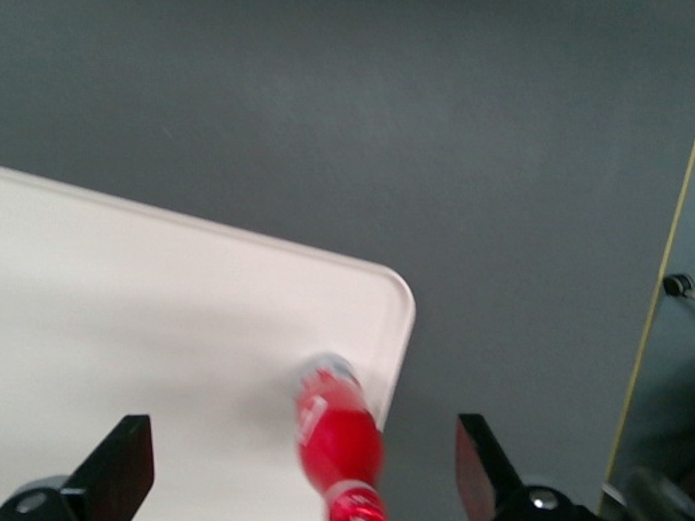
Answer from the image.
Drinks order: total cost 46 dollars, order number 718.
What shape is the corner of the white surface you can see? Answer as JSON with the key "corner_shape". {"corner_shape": "rounded"}
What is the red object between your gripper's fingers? It is a bottle.
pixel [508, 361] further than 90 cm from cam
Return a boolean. false
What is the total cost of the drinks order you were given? The total cost of the drinks order is 46 dollars.
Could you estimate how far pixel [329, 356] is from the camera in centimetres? 40.3 cm
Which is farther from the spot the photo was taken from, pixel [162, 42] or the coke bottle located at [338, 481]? pixel [162, 42]
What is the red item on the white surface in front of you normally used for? It is normally used for holding a drink.
